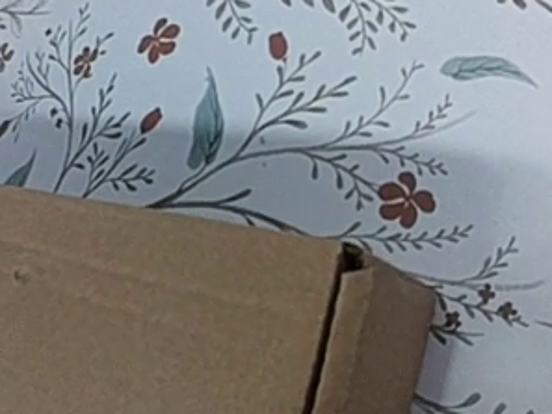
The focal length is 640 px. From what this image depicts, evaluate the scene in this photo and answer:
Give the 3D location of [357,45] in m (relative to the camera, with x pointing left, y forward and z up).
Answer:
(-0.023, 0.171, 0.045)

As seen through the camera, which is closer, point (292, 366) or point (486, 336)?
point (292, 366)

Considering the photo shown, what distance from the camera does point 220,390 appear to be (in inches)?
4.43

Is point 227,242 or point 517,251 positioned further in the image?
point 517,251

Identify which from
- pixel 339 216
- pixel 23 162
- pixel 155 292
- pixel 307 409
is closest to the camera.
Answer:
pixel 307 409

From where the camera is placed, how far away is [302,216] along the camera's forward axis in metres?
0.17

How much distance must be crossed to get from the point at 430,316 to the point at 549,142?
0.165ft

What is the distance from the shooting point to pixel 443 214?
150 millimetres

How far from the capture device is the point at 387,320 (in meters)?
0.12

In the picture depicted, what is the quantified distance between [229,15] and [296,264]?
113 millimetres

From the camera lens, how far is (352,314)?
10.6 centimetres

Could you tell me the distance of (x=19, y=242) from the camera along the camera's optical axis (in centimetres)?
14.8

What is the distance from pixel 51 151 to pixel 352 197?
0.400ft

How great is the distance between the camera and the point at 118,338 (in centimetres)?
12.7

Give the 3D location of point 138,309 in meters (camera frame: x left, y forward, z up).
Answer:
(0.028, 0.126, -0.021)

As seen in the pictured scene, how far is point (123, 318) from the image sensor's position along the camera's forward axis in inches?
5.01

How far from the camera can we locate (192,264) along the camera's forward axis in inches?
4.79

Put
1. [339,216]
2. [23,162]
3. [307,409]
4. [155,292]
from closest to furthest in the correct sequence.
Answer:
[307,409]
[155,292]
[339,216]
[23,162]

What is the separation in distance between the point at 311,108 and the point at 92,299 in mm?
80

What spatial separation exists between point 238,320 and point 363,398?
27 mm

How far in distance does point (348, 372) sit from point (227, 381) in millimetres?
23

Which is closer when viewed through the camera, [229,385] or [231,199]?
[229,385]

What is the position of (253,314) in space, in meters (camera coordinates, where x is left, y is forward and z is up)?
(0.004, 0.113, -0.019)
